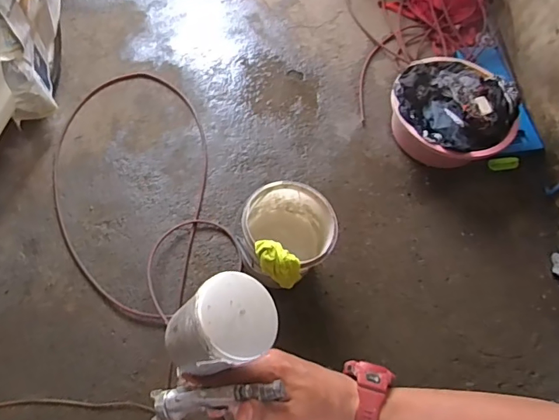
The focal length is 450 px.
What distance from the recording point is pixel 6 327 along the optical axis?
4.728ft

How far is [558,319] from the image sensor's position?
5.781ft

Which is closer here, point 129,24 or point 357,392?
point 357,392

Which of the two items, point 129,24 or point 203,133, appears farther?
point 129,24

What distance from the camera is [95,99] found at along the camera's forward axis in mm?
1910

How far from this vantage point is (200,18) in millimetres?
2183

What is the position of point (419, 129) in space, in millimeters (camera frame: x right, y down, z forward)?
(541, -316, 1880)

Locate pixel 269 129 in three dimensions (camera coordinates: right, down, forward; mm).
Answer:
(-52, -349, 1981)

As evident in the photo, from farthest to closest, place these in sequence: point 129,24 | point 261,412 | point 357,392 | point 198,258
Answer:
point 129,24 → point 198,258 → point 357,392 → point 261,412

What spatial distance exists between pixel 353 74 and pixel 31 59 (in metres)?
1.371

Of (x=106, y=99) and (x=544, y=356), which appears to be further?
(x=106, y=99)

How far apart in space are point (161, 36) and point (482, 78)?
4.616ft

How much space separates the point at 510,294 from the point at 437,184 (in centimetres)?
49.5

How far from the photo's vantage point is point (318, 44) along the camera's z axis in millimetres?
2184

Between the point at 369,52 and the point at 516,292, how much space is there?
4.027 feet

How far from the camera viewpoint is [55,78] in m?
1.905

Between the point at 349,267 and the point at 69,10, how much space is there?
1.781 m

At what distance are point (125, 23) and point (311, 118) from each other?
100.8 centimetres

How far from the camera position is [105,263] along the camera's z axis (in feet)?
5.215

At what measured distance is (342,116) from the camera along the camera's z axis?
2.065m

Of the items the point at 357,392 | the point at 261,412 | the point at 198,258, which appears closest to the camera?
the point at 261,412

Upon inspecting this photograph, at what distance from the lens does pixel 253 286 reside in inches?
16.44

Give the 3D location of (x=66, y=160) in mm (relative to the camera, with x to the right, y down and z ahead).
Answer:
(-854, -199, 1728)
